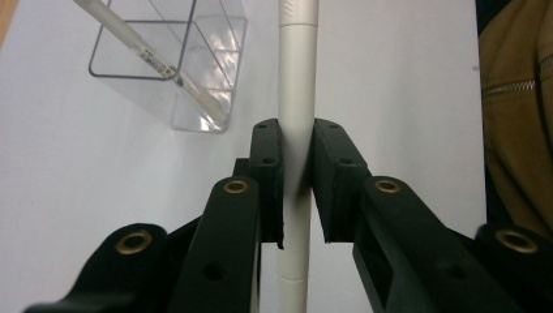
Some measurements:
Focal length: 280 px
Operator: State how much farther from the camera the spot at (377, 148) is than the spot at (236, 266). A rough figure will do.
Robot: The extra depth of the spot at (377, 148) over the spot at (236, 266) is 19 cm.
Operator: What's the range from the camera to the white pen @ (296, 98)? A rough figure will do.
Robot: The z-distance from the camera to the white pen @ (296, 98) is 9 cm.
Operator: What is the distance between the camera and the spot at (110, 141)? A rough figure will do.
Robot: Along the camera's viewing axis, the spot at (110, 141) is 28 cm out.
Operator: How far back from the spot at (125, 41) is the spot at (72, 174) along the optical axis? A rough figure will do.
Robot: The distance from the camera to the spot at (72, 174) exceeds that to the spot at (125, 41) by 9 cm.
Operator: How far away from the viewer does the spot at (335, 189) sit? A rough figure will do.
Robot: The spot at (335, 189) appears at a camera distance of 8 cm.
Operator: what is distance of the spot at (38, 283) to the camera
A rough figure will do.
Robot: The distance between the lens and the spot at (38, 283) is 25 cm.
Operator: The white pen @ (296, 98) from the spot at (377, 148), distance? A rough figure will do.
Robot: The white pen @ (296, 98) and the spot at (377, 148) are 17 cm apart.
